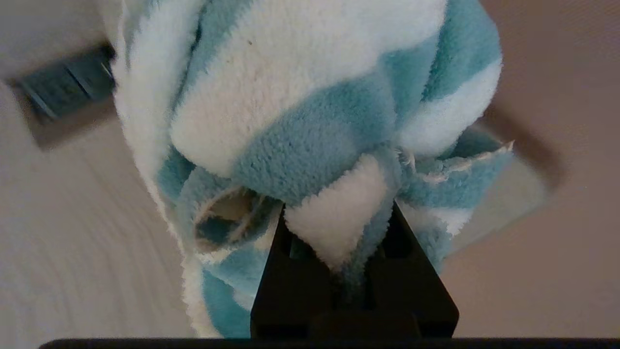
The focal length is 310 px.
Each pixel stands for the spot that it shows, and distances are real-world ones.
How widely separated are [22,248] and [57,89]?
18.6 centimetres

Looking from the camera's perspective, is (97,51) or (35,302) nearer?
(35,302)

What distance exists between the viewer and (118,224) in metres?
0.318

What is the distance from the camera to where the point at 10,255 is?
0.304 meters

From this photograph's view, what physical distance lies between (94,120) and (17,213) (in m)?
0.125

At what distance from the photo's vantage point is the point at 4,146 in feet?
1.171

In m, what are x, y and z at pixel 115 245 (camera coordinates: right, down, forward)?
(-0.196, 0.070, 0.309)

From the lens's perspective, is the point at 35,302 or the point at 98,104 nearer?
the point at 35,302

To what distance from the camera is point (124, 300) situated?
0.940 feet

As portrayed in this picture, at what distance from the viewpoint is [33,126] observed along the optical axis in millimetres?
369

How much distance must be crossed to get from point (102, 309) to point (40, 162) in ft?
0.629

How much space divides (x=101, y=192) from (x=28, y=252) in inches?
3.31

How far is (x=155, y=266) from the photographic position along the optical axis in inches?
11.81

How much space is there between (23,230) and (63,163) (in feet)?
0.257

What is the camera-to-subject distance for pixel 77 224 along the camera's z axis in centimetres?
31.8

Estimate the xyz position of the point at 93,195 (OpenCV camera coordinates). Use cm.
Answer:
(-23.5, 2.1, 33.2)

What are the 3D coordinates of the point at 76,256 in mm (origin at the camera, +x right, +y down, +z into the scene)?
(-232, 79, 304)

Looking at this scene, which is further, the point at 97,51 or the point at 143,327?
the point at 97,51

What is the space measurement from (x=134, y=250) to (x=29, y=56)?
32.4cm

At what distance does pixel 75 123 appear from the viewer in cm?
37.2

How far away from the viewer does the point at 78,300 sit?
28.6 centimetres
